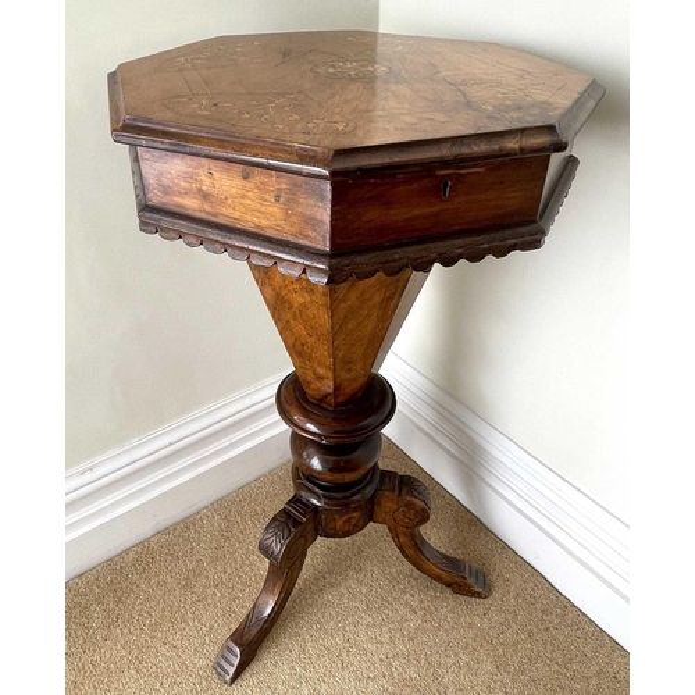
the carved scrolled foot at (275, 585) z distance from camera: 4 feet
measured depth of the tripod base at (303, 531): 4 feet
